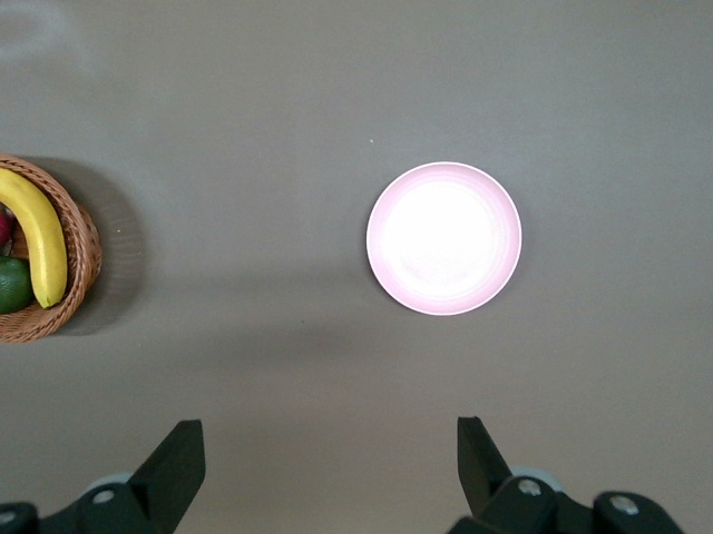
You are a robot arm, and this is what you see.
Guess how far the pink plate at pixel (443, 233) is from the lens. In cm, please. About 57.0 centimeters.
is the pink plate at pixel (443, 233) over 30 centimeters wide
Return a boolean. False
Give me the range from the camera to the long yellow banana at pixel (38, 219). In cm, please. About 54.8 centimeters.
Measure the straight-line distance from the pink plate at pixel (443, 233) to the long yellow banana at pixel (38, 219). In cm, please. About 52.4 centimeters.
